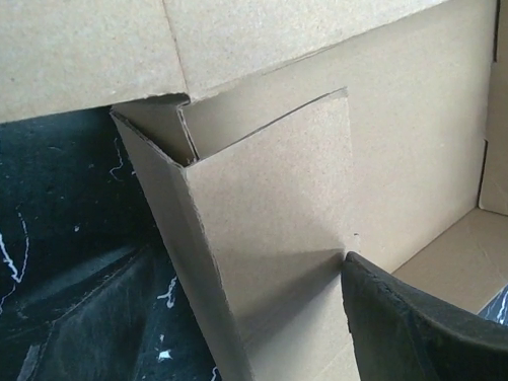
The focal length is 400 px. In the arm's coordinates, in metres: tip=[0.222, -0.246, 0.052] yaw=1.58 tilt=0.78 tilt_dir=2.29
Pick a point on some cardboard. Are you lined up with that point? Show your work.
Cardboard: at (38, 40)
Spot straight below the gripper: (245, 259)
Error right in the image ≈ -0.062 m
Error up in the image ≈ 0.076 m
Image right, in the arm's axes = (cos(yaw), sin(yaw)) = (cos(1.58), sin(1.58)) = (-0.009, 1.000)
Image up, in the arm's axes = (-sin(yaw), cos(yaw)) = (-1.000, -0.009)
Move = error right * image right + error up * image up = -0.062 * (-0.009, 1.000) + 0.076 * (-1.000, -0.009) = (-0.075, -0.063) m
Goal = tip + move = (0.222, -0.246) + (-0.075, -0.063) = (0.147, -0.309) m
Length of the move = sqrt((-0.075)^2 + (-0.063)^2) = 0.098 m
Lined up (within 0.02 m)? 0.098 >= 0.02, so no
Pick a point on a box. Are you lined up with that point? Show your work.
Box: at (450, 191)
Spot straight below the gripper: (245, 259)
Error right in the image ≈ 0.209 m
Error up in the image ≈ -0.026 m (as if seen from straight overhead; perspective puts the point's pixel above the landing spot)
Image right, in the arm's axes = (cos(yaw), sin(yaw)) = (cos(1.58), sin(1.58)) = (-0.009, 1.000)
Image up, in the arm's axes = (-sin(yaw), cos(yaw)) = (-1.000, -0.009)
Move = error right * image right + error up * image up = 0.209 * (-0.009, 1.000) + (-0.026) * (-1.000, -0.009) = (0.024, 0.209) m
Goal = tip + move = (0.222, -0.246) + (0.024, 0.209) = (0.246, -0.037) m
Length of the move = sqrt(0.024^2 + 0.209^2) = 0.210 m
Lined up (within 0.02 m)? 0.210 >= 0.02, so no
